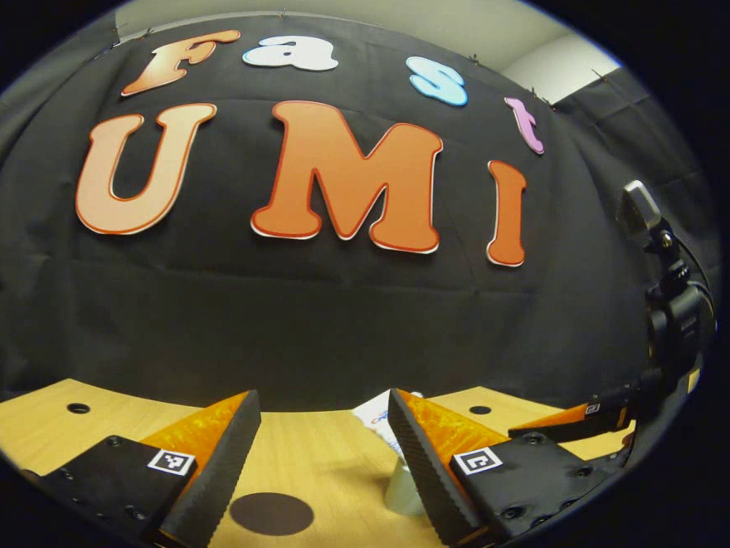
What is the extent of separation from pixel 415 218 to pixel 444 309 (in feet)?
0.782

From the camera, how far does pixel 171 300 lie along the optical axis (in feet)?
1.206

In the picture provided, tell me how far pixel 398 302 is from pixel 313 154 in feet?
1.209

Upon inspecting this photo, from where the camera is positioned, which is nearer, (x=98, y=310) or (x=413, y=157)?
(x=98, y=310)

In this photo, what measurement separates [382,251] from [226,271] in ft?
0.963

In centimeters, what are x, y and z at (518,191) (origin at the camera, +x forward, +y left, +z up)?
(68.7, -48.3, 28.5)

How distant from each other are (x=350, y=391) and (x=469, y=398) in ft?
1.075

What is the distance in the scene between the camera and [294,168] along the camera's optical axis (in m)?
0.432

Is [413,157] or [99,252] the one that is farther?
[413,157]

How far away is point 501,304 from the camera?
67.4 centimetres

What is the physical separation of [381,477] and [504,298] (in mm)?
593

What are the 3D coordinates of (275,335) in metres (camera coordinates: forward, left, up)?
(0.449, 0.159, -0.128)

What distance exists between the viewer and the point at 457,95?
1.935 feet

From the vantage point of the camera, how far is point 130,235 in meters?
0.326

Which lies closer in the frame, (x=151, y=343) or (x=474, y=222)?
(x=151, y=343)

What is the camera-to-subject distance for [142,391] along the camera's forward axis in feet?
1.112

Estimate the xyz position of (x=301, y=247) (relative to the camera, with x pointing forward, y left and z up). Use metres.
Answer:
(0.455, 0.111, 0.054)

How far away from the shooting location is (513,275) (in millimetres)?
689

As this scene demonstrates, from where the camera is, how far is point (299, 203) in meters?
0.441

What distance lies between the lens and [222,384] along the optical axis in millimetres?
411

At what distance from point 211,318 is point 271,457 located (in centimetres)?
29.5
